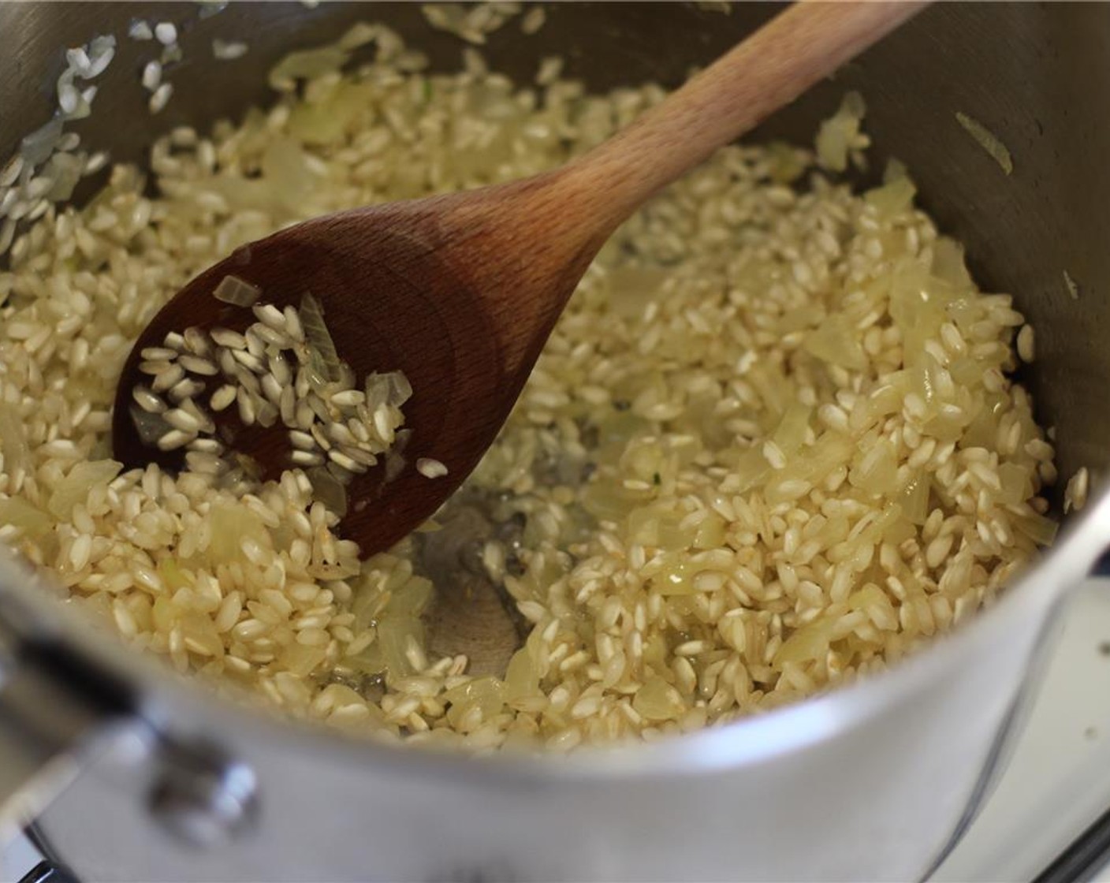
Guess how far the pot rim is from the lens. In m, please. No need to be exact. Answer in JSON. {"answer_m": 0.30}
Guess how far point 839,632 is from the lens. In m, please. No need to be exact. Answer in JSON. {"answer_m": 0.42}
Guess how far point 1082,712 is from the lens. In m, please. No need to be exact. Answer in JSON. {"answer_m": 0.44}
Guess how far point 468,279 is from the lens. In m, please. No need to be exact. Answer in JSON. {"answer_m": 0.44}
Guess how far point 685,117 is from the lens. In m, please. No need to be exact. Answer in JSON. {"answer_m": 0.43}
How far is the pot rim at 582,761 located from point 1082,712? In m, please. No need to be exact. Answer in JSON. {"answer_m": 0.18}
how far is it point 839,632 to point 468,279
In m, please. No need to be exact. Answer in JSON. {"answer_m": 0.11}
